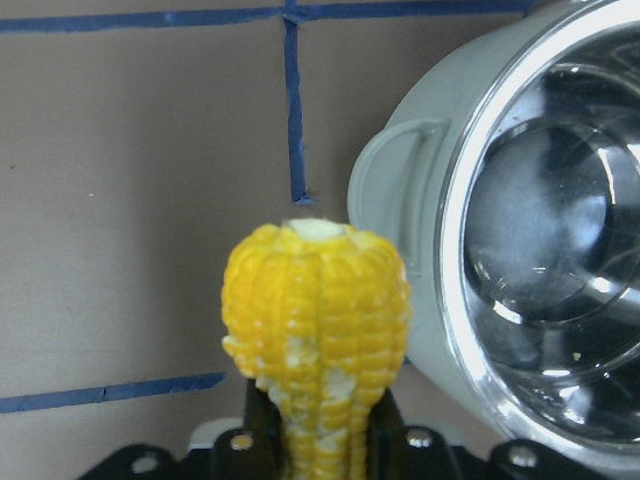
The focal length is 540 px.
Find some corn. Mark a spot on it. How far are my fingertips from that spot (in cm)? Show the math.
Where the fingertips would meet: pixel (313, 396), depth ≈ 16.0 cm
Corn: pixel (316, 324), depth ≈ 13.1 cm
Ahead = object depth − fingertip depth = 13.1 − 16.0 = -2.9 cm
Right of the fingertips ≈ -0.1 cm
Down from the fingertips ≈ -2.8 cm
Distance = √(ahead² + right² + down²) = √((-2.9)² + (-0.1)² + (-2.8)²) = 4.0 cm
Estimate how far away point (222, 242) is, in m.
0.36
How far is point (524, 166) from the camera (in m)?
0.35
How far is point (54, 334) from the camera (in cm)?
35.3
